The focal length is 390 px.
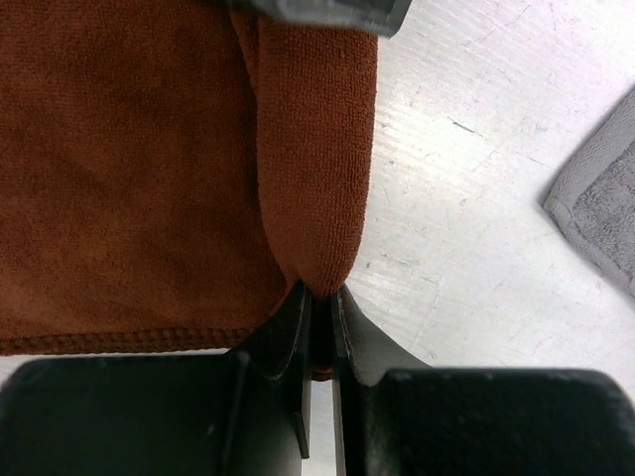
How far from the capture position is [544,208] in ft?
0.543

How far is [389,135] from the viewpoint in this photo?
0.494ft

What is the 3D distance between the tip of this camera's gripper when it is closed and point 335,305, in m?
0.035

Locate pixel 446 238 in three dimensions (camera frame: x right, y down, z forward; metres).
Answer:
(0.051, -0.002, 0.164)

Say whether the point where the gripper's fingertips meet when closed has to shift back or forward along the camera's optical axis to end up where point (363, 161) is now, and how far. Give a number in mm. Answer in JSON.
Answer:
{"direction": "back", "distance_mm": 25}

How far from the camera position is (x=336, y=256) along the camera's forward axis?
0.128 meters

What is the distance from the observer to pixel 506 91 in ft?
0.499

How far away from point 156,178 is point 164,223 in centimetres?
1.6

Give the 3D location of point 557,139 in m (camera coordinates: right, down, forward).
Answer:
(0.095, -0.043, 0.159)

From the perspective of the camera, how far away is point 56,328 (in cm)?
14.5

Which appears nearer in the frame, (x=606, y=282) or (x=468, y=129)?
(x=468, y=129)

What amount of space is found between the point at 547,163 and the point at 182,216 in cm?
14.7

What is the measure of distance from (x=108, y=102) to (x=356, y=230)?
9.1 cm

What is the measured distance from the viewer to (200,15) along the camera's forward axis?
0.124m

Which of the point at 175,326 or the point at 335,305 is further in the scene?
the point at 175,326

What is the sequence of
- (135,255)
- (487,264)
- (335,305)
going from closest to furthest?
(335,305)
(135,255)
(487,264)

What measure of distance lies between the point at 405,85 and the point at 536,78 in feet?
0.176

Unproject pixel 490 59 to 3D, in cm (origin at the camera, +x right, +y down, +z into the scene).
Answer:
(6.3, -7.1, 14.8)

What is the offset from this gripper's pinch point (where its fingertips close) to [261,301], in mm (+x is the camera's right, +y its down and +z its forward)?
(-23, 4, 0)

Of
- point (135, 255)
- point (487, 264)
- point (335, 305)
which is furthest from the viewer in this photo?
point (487, 264)

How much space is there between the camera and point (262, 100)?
0.398ft

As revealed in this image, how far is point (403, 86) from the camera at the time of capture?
14.7 cm

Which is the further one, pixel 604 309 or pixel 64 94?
pixel 604 309

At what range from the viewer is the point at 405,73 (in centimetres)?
14.6

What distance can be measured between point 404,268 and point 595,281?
92mm

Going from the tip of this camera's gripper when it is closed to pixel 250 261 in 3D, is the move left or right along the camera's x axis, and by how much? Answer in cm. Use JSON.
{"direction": "left", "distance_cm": 2.6}

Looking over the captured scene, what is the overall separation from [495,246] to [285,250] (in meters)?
0.093
